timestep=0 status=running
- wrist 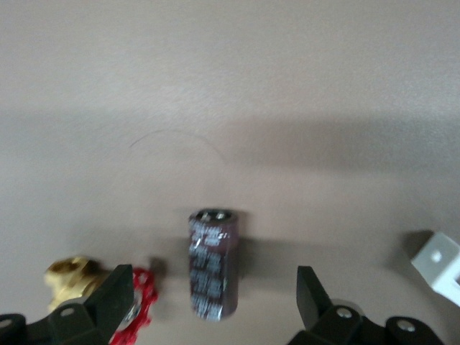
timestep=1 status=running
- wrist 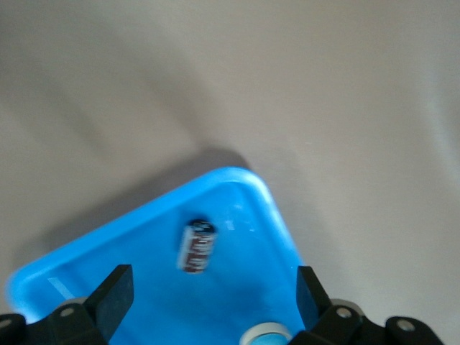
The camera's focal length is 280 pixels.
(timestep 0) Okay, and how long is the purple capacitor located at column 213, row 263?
Maybe 6.7 cm.

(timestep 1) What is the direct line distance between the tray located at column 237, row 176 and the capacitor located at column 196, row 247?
Best guess: 7.9 cm.

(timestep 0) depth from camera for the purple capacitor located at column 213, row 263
Maybe 15.8 cm.

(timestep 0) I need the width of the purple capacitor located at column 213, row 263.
Just about 2.9 cm.

